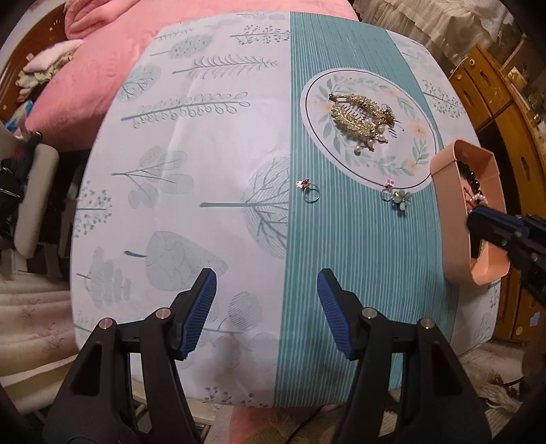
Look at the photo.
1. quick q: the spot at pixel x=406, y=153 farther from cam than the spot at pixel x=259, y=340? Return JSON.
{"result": true}
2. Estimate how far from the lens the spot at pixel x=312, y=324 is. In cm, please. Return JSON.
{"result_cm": 17.2}
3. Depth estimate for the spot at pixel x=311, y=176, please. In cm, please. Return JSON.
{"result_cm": 20.4}
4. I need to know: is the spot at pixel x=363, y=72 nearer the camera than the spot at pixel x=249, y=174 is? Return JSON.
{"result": false}
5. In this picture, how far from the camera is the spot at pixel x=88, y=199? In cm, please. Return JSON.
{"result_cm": 20.4}
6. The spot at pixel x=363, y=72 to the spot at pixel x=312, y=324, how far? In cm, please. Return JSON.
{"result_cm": 34.5}
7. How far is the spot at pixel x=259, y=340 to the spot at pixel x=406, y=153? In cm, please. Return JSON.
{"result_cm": 26.5}
